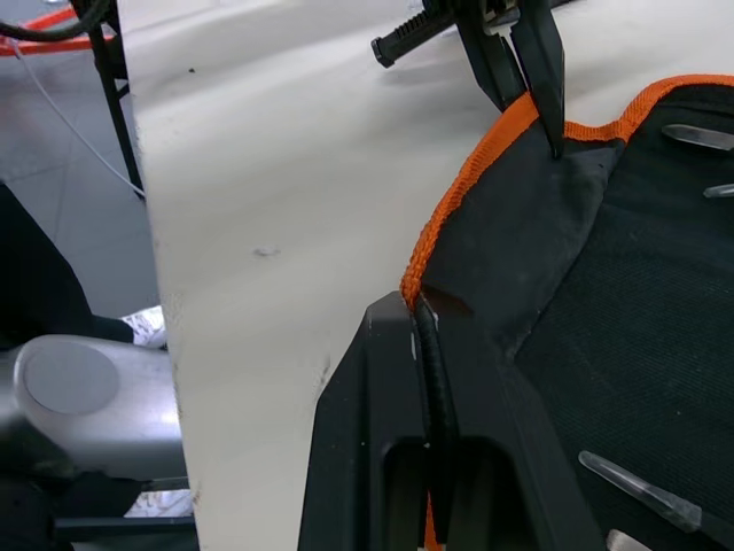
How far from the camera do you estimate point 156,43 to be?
1.004 feet

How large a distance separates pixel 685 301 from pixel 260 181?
0.542 feet

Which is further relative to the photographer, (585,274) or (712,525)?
(585,274)

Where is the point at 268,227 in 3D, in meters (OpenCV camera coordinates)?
(-0.039, -0.018, 0.180)

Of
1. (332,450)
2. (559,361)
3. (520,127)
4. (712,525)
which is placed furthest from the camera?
(520,127)

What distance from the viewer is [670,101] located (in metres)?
0.192

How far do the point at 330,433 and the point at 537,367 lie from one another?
8.9cm

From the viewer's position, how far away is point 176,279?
16.8 cm

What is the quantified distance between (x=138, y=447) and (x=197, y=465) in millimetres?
193

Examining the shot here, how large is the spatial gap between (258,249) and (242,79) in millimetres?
139

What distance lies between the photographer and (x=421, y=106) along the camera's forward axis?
22.0 cm

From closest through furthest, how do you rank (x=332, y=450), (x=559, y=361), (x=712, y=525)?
(x=332, y=450) < (x=712, y=525) < (x=559, y=361)

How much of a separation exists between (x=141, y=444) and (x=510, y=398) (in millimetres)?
288

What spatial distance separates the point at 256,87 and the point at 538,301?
196 mm

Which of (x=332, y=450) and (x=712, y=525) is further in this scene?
(x=712, y=525)

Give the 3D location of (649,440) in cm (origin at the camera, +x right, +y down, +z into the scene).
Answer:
(7.4, 4.4, 11.7)

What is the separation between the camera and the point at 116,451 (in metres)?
0.275

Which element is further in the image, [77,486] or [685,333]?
[77,486]

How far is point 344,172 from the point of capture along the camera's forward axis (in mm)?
196

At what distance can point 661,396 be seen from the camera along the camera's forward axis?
123 millimetres

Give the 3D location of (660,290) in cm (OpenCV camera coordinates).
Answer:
(9.3, 0.6, 14.0)

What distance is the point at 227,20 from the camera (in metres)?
0.320

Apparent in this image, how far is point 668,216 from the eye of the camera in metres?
0.159
